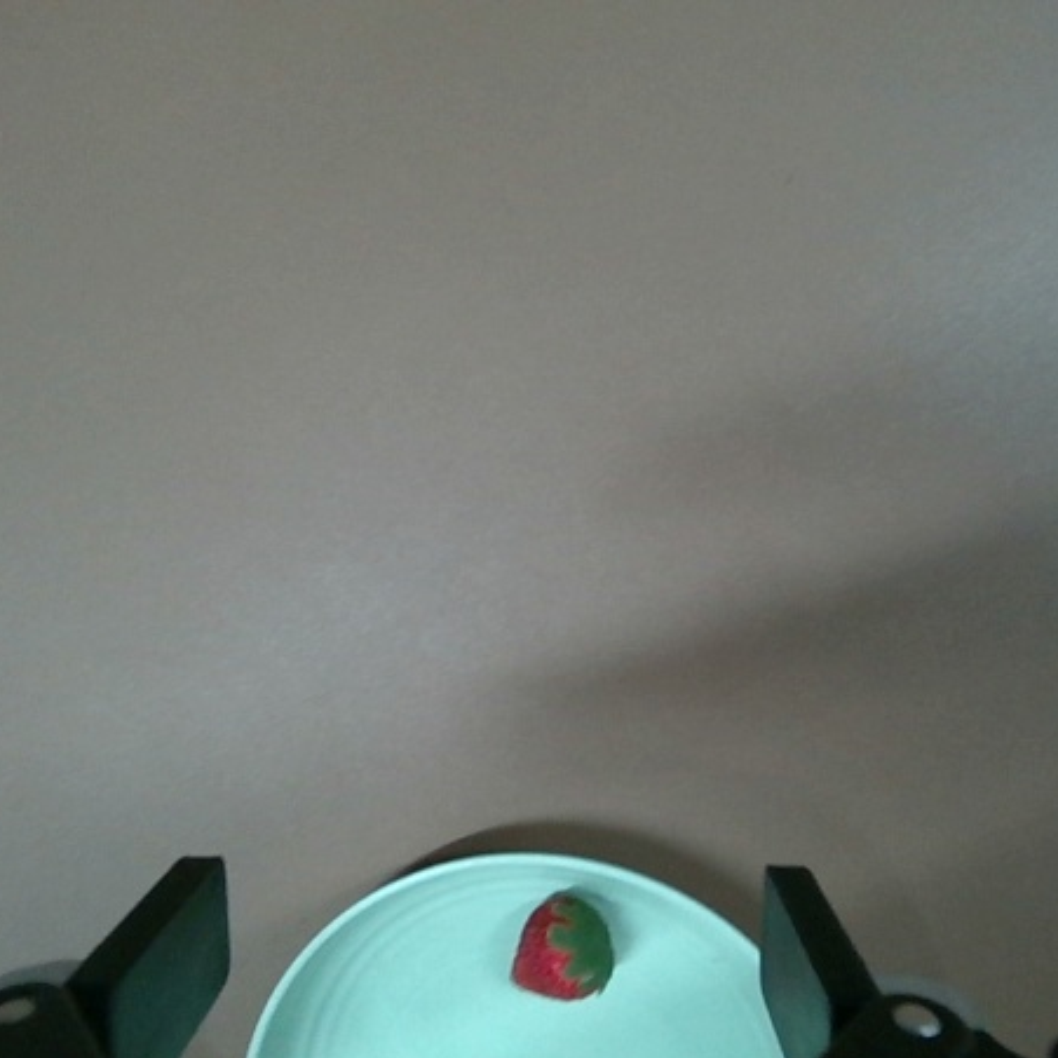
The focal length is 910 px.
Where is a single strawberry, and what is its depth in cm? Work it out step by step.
Position in the image: (566, 946)
Opposite edges: (552, 997), (584, 901)
Apparent size = √((584 − 552)² + (997 − 901)²) = 101 px
True size ≈ 3.0 cm
Distance from the camera = focal length × true size ÷ apparent size = 910 × 3.0 ÷ 101 = 27.0 cm
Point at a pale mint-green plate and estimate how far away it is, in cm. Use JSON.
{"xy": [383, 1047], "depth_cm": 31.3}
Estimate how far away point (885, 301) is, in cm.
28.7
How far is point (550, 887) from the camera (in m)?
0.298
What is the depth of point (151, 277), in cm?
31.4
